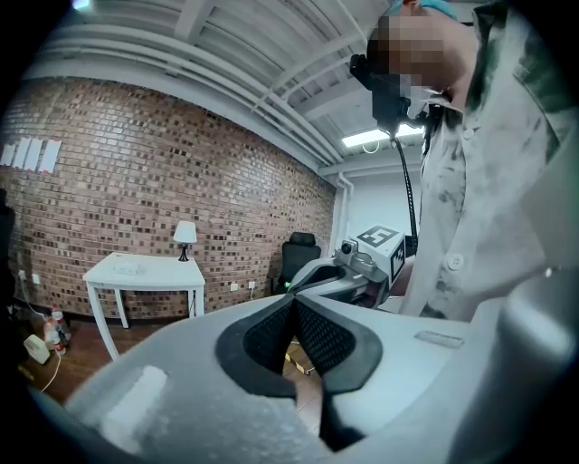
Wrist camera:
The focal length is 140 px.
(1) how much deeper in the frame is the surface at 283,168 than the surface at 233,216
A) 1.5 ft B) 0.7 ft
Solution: A
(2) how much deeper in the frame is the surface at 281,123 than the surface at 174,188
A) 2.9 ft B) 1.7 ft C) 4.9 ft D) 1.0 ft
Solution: B
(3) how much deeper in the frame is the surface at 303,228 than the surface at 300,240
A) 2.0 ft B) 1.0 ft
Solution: A
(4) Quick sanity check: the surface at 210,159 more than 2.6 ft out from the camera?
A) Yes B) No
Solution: A
